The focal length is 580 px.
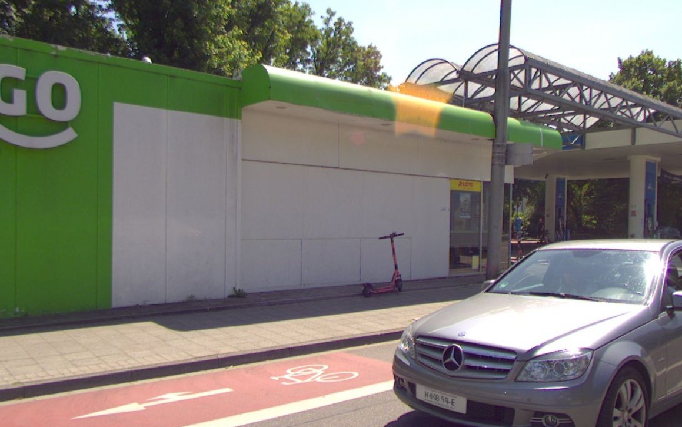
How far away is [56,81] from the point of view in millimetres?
8303

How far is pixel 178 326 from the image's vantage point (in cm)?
796

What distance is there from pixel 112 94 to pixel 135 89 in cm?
38

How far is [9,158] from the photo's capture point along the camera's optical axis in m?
8.03

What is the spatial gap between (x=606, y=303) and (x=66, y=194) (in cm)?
741

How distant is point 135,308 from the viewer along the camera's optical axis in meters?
8.84

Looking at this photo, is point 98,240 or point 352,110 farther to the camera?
point 352,110

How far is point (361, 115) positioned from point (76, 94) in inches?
201

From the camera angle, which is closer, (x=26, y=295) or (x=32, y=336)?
(x=32, y=336)

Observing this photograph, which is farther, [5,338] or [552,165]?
[552,165]

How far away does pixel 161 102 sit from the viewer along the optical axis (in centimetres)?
946

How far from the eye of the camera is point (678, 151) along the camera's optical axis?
28.1 metres

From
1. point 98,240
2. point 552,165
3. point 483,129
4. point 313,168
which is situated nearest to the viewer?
point 98,240

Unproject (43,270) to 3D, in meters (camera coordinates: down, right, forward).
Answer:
(0.79, -4.27, 8.31)

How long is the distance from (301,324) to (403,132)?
6.30 m

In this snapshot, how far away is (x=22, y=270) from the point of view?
8.13 metres

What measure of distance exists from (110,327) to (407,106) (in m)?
6.99

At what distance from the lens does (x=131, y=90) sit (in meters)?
9.13

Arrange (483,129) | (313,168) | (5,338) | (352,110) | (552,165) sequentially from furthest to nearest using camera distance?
(552,165)
(483,129)
(313,168)
(352,110)
(5,338)

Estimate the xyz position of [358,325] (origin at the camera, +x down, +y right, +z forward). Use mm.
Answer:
(1601, 255, 8654)

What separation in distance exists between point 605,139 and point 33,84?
952 inches

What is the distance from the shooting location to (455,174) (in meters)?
14.7

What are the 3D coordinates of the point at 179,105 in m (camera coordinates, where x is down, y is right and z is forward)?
(-1.71, -2.66, 9.66)
